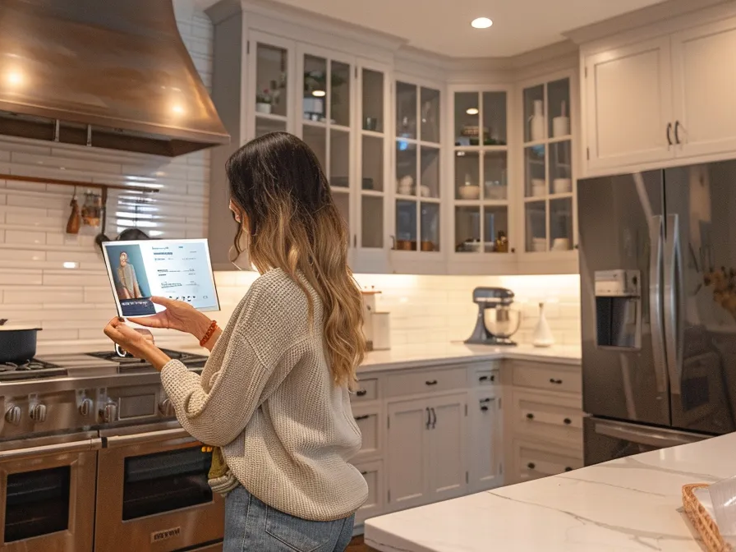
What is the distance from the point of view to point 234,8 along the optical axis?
3.58 metres

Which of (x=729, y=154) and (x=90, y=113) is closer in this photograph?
(x=90, y=113)

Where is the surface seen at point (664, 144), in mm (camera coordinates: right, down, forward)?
(1401, -624, 3484)

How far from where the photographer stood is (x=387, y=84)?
13.4 feet

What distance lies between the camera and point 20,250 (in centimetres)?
314

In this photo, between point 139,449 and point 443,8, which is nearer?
point 139,449

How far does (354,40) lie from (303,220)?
2.74m

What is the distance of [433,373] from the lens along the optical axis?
3639 millimetres

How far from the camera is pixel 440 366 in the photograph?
145 inches

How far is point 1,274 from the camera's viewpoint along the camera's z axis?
3094 mm

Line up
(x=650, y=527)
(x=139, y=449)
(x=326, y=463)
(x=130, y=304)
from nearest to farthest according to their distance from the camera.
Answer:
(x=650, y=527), (x=326, y=463), (x=130, y=304), (x=139, y=449)

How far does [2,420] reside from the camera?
2.42 metres

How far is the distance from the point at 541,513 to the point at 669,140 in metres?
2.84

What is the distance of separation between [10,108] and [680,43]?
289 cm

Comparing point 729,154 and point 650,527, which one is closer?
point 650,527

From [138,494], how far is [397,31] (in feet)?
8.60

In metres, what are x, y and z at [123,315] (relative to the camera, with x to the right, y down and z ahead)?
(-0.71, 0.11, 2.15)

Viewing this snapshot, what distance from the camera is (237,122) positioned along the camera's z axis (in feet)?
11.6

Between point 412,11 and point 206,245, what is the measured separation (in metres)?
1.80

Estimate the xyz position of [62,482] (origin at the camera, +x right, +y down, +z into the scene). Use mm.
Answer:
(-1045, 706, 2541)

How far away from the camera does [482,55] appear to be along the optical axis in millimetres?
4368

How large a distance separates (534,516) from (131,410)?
1979mm

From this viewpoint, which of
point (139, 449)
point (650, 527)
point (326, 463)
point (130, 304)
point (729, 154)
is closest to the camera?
point (650, 527)
